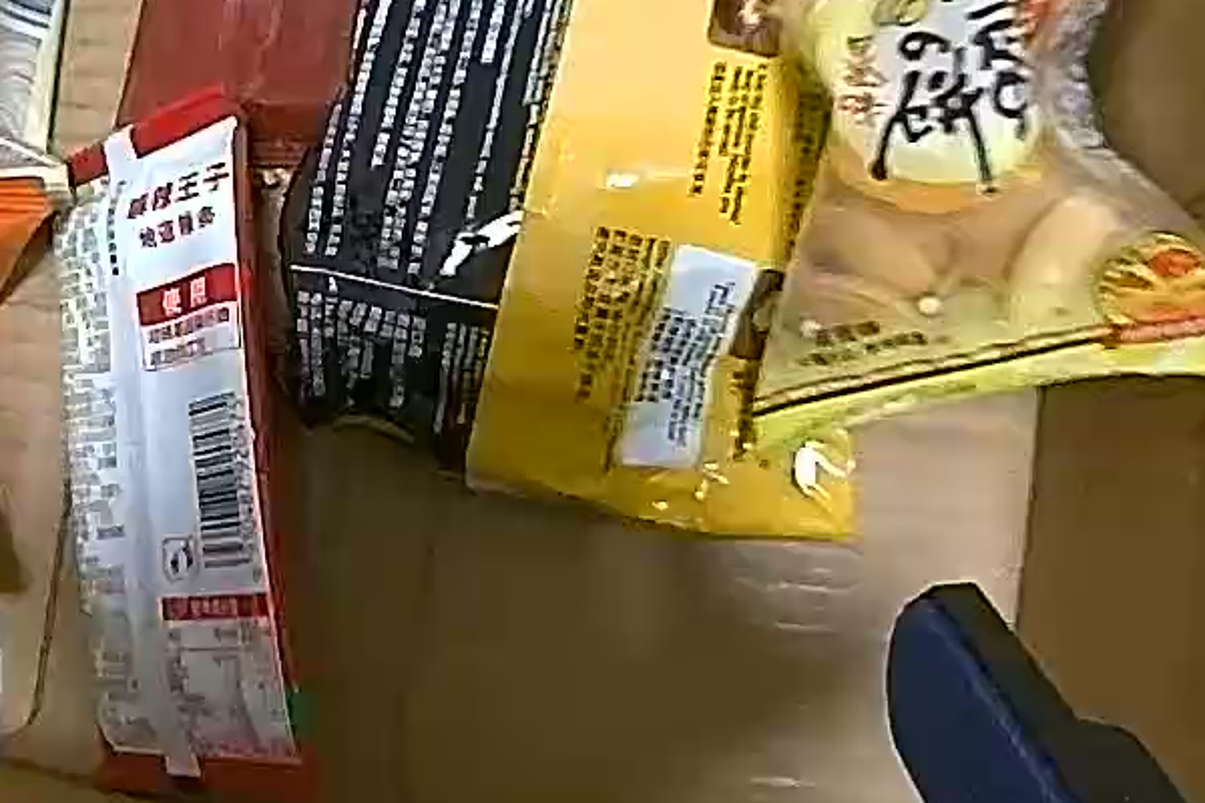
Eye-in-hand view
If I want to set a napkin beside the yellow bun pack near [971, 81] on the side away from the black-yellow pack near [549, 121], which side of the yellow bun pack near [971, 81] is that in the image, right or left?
Right.

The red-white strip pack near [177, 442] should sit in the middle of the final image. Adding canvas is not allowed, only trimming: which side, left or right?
Right.

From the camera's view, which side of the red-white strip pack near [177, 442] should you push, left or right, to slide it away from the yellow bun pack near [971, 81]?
Right.

